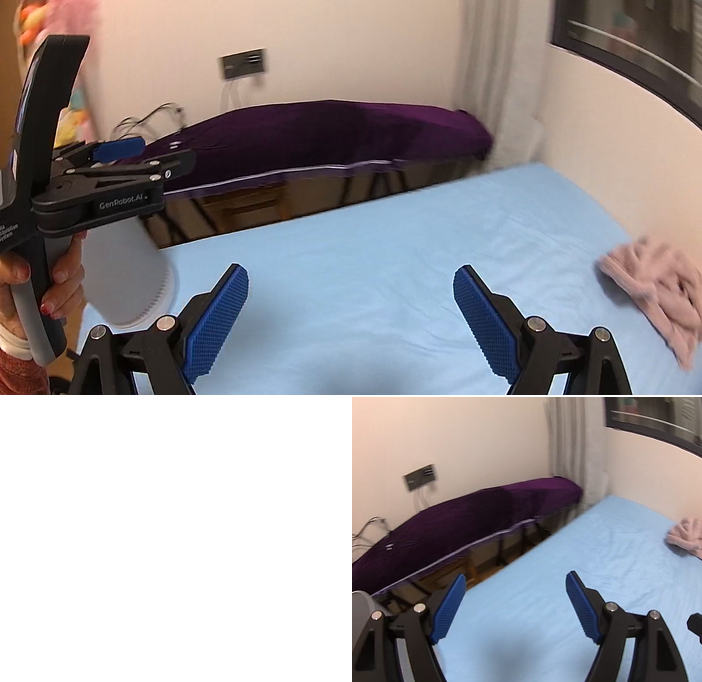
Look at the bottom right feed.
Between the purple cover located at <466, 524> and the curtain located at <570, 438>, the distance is 894 mm.
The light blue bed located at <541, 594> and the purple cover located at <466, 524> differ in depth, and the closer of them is the light blue bed.
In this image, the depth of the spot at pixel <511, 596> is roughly 546 mm.
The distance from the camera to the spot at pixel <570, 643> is 397 mm.
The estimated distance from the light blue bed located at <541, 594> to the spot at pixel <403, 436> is 932 mm.
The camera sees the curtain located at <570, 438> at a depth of 950 mm.
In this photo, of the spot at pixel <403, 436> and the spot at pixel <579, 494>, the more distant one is the spot at pixel <579, 494>.
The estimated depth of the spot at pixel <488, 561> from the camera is 1271 mm.
